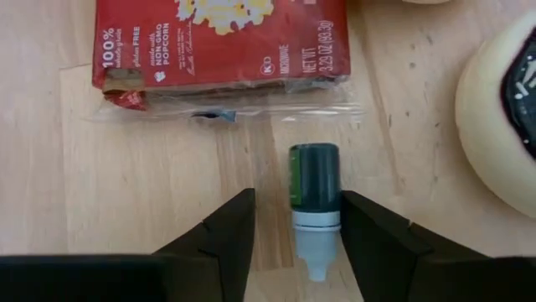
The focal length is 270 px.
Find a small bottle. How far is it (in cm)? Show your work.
Location: (315, 162)
Edges: (315, 143), (315, 281)
Span in pixels = 281 - 143 = 138 px
Real span ~ 4.6 cm
Distance = focal length * real span / span in pixels = 270 * 4.6 / 138 = 9.0 cm
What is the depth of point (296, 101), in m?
0.107
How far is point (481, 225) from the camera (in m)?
0.099
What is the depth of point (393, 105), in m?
0.104
